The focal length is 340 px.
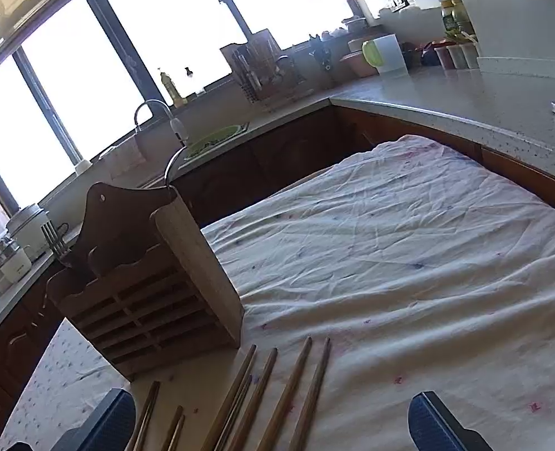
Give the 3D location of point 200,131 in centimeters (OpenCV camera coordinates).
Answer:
(-40.5, -51.8, 177.6)

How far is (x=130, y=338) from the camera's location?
0.291m

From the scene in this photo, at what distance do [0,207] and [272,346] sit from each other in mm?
2578

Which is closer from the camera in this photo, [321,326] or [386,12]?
[321,326]

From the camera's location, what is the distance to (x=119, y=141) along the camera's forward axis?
1940mm

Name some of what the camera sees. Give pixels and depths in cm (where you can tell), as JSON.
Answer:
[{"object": "spoon", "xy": [173, 163]}, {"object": "fork", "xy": [57, 243], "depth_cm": 30.7}]

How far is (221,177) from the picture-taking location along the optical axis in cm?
135.7

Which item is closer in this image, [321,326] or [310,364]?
[310,364]

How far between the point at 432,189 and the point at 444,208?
0.055 meters

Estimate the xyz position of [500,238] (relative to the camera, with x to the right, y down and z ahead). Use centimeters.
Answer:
(19.5, 0.2, 25.6)

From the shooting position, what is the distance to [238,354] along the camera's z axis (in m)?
0.283

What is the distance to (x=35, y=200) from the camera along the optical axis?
6.657 feet

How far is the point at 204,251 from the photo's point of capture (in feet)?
1.016

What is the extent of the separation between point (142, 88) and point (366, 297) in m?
2.022

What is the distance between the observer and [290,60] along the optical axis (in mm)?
1507

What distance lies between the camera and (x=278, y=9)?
5.691 feet

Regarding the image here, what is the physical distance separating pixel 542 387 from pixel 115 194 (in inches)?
14.38

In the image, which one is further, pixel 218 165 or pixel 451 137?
pixel 218 165
